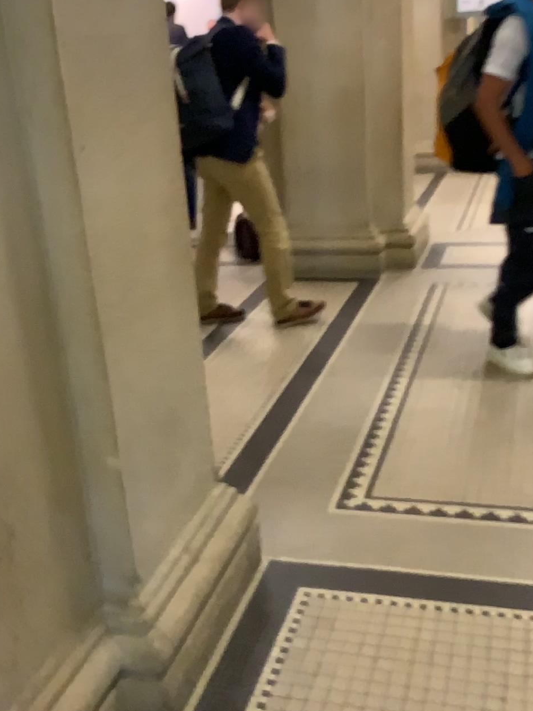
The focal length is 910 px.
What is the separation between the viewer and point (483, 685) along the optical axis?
2.09 metres

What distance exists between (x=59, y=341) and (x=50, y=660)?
65 centimetres

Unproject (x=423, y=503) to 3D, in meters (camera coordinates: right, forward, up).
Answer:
(0.51, 2.92, -0.48)

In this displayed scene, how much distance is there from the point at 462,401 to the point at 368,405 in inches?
14.9

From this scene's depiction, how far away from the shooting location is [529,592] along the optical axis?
2.43 meters

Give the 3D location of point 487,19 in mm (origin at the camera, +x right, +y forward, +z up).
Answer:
(857, 3551, 1300)

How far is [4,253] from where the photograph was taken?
5.52 feet

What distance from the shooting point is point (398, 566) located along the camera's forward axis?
2595 mm

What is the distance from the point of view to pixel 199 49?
4311 mm

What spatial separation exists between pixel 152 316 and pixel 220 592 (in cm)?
76

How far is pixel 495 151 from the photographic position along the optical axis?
364 centimetres

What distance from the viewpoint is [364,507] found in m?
2.93

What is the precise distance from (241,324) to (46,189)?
3065 mm

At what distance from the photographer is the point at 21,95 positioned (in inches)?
67.1

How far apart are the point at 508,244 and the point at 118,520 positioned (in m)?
2.42

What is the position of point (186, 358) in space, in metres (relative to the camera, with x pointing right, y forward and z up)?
(-0.20, 2.30, -0.01)

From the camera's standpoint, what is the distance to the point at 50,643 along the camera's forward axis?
1.87 meters
